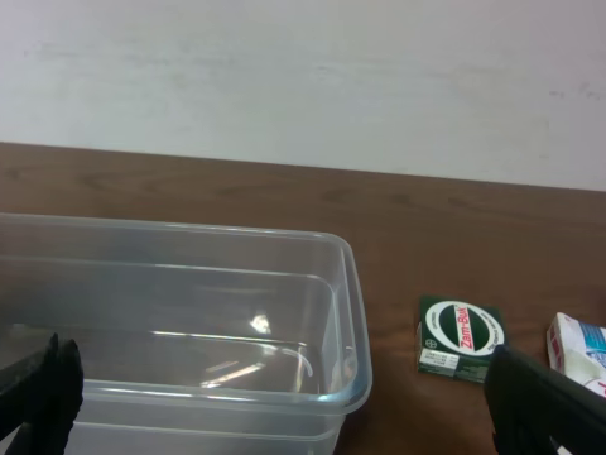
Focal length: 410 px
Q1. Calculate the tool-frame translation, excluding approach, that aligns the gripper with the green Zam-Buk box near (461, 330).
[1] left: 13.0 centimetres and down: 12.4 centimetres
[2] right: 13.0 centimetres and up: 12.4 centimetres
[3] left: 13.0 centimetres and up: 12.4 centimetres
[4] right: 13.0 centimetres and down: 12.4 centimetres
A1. 4

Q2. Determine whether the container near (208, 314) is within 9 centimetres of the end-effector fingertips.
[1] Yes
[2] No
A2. 2

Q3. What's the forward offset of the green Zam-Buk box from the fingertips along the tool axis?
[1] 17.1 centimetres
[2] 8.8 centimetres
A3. 1

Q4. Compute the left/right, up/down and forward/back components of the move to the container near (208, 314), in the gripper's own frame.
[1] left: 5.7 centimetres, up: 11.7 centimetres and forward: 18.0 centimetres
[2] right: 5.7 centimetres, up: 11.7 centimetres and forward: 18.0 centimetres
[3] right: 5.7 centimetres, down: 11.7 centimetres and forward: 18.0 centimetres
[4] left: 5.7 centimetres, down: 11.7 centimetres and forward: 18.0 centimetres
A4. 4

